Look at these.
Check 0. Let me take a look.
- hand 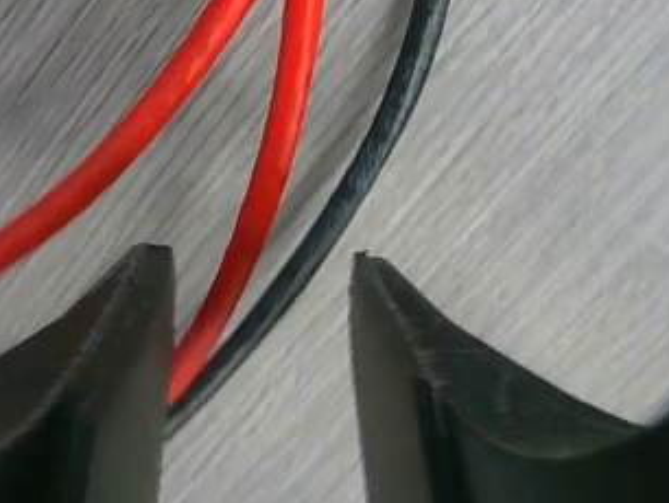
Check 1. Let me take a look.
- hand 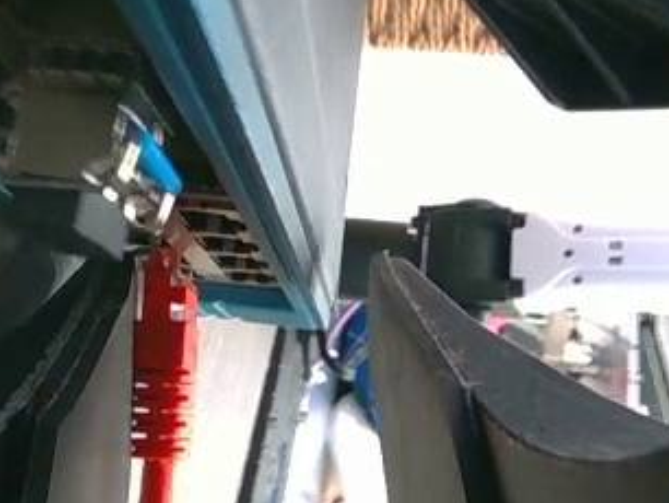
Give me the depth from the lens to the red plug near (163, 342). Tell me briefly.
Approximately 13.0 cm.

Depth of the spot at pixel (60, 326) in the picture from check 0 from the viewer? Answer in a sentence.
I'd say 10.4 cm.

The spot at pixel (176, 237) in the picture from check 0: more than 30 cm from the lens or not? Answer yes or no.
no

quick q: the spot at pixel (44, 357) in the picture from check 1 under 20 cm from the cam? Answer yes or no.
yes

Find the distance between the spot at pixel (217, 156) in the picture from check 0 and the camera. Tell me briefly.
About 17.1 cm.

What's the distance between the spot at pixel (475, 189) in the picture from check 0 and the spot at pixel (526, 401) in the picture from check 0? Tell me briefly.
roughly 10.7 cm

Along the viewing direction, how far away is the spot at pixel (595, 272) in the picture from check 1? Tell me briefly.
Estimated at 57.3 cm.

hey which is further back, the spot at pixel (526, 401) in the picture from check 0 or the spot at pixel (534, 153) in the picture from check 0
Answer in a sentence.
I think the spot at pixel (534, 153) in the picture from check 0.

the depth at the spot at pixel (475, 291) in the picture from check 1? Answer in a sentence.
It's about 59.5 cm away.

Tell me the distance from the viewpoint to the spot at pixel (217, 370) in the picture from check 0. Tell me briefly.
Depth: 19.5 cm.

